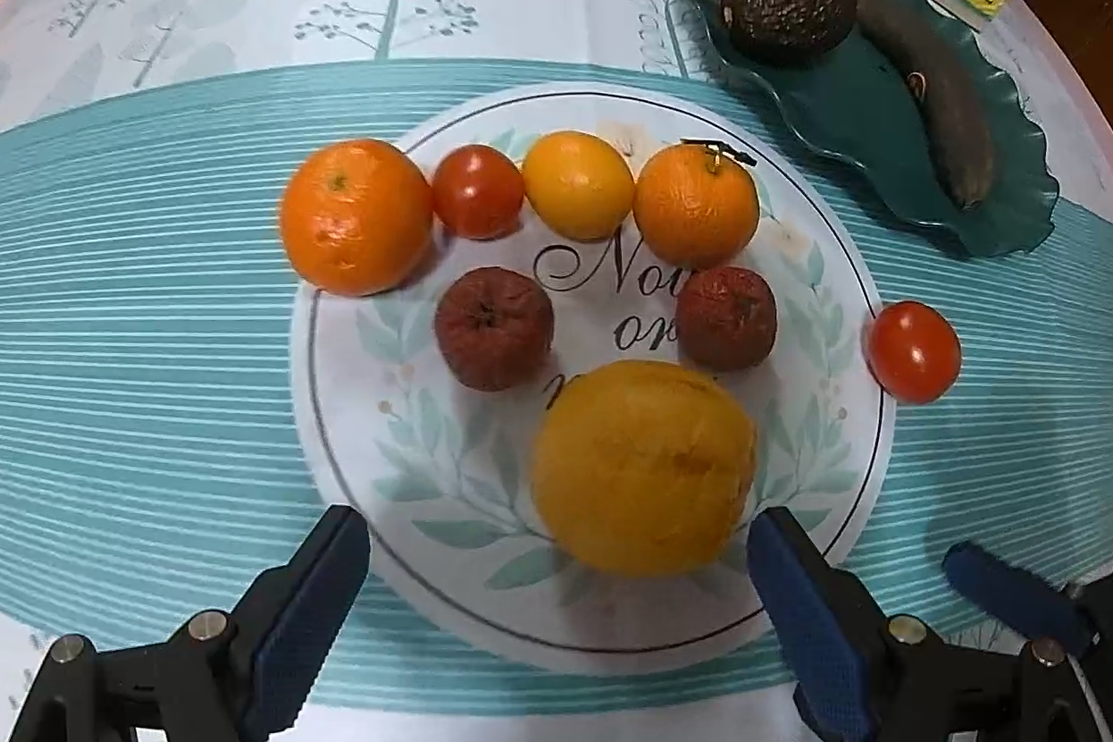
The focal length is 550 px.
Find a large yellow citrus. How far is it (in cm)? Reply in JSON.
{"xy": [577, 175], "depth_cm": 15.1}
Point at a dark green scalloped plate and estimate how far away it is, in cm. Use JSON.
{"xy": [845, 106], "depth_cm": 20.7}
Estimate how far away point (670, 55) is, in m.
0.21
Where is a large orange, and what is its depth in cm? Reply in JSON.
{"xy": [354, 215], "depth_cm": 13.1}
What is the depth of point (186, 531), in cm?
13.0
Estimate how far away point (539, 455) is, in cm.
11.7
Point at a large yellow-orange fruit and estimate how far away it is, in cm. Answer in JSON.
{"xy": [641, 474], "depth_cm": 10.2}
